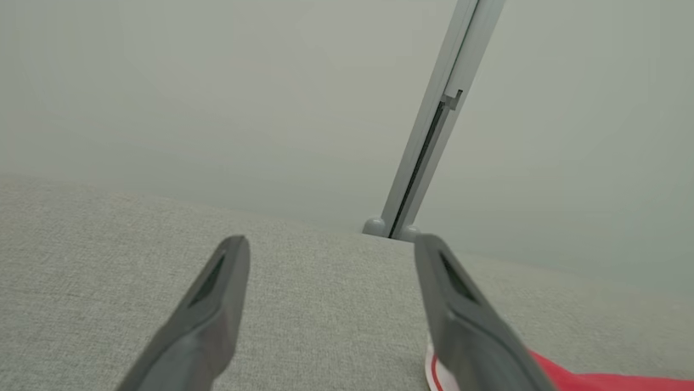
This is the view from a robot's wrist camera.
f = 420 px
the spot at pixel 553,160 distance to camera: 76.7 cm
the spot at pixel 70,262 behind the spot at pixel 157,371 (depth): 21.1 cm
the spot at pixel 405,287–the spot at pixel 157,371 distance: 30.6 cm
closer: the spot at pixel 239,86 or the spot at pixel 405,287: The spot at pixel 405,287
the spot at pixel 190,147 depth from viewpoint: 68.8 cm
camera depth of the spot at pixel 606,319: 41.2 cm
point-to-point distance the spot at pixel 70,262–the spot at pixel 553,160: 75.8 cm
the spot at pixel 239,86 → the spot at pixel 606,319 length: 57.7 cm
